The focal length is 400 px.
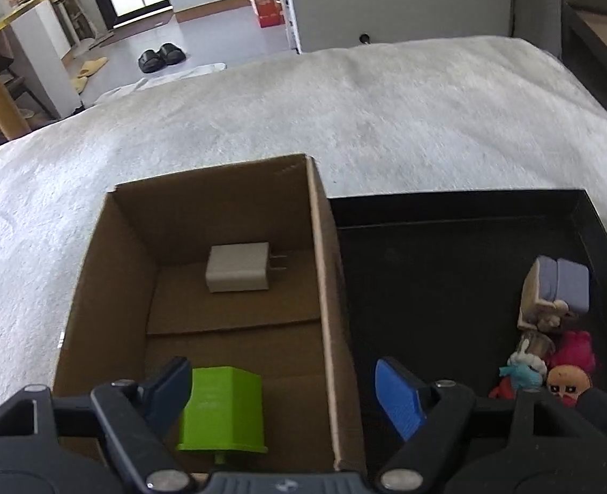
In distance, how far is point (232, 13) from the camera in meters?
2.211

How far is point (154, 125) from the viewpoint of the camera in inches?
21.58

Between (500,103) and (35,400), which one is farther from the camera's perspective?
(500,103)

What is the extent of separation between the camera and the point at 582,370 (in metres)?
0.204

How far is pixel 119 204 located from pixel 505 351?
1.002ft

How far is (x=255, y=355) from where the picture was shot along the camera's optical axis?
274 millimetres

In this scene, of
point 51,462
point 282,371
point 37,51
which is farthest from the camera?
point 37,51

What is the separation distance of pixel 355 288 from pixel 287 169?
0.107m

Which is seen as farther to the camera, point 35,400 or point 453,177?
point 453,177

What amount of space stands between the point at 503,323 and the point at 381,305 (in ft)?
0.316

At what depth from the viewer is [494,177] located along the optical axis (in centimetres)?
37.0

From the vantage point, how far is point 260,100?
0.535 meters

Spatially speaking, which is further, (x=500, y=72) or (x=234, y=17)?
(x=234, y=17)

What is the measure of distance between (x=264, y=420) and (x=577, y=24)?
77.3 centimetres

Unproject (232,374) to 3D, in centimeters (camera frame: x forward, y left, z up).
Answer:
(21.3, 3.9, -7.1)

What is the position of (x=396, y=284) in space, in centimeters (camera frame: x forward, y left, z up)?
(30.3, -7.2, -2.8)

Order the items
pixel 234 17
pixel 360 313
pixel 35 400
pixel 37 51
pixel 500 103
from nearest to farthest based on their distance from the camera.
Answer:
pixel 35 400 → pixel 360 313 → pixel 500 103 → pixel 37 51 → pixel 234 17

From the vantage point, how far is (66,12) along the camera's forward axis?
7.334 ft

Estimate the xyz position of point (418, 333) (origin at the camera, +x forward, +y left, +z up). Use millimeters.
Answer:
(275, -83, -61)

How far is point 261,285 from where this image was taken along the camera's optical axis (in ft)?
0.973

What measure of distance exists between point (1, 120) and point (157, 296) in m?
0.963

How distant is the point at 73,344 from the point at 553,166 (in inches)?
18.36

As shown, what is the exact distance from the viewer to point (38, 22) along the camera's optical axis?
127.5cm
